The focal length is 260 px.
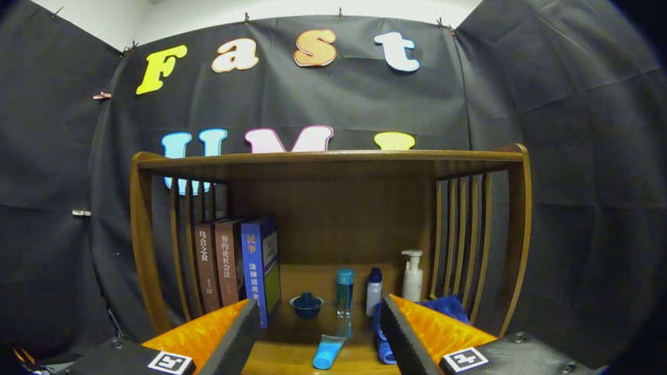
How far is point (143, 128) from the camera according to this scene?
909mm

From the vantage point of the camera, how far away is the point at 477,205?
0.43 meters

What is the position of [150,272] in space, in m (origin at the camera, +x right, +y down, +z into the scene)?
(-0.265, 0.142, 0.288)

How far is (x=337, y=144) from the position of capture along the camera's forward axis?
3.045ft

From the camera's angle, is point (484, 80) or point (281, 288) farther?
point (484, 80)

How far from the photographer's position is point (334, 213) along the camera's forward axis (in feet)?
2.08

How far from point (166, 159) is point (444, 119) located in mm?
974

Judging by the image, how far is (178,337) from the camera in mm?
77

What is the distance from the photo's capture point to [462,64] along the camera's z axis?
0.97m

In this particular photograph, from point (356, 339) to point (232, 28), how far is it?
1.45m

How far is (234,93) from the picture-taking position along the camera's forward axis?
36.68 inches

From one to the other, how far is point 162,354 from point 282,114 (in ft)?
3.16

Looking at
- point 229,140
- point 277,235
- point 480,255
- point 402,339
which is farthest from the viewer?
point 229,140

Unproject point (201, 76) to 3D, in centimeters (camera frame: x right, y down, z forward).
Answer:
(-57.3, -56.6, 93.3)

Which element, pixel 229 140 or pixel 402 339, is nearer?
pixel 402 339

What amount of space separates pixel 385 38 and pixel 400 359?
1.26 m

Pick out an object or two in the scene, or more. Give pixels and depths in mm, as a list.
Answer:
- wooden countertop (289,361): 336 mm
- light-blue tube (326,352): 347 mm

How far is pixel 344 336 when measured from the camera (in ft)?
1.41
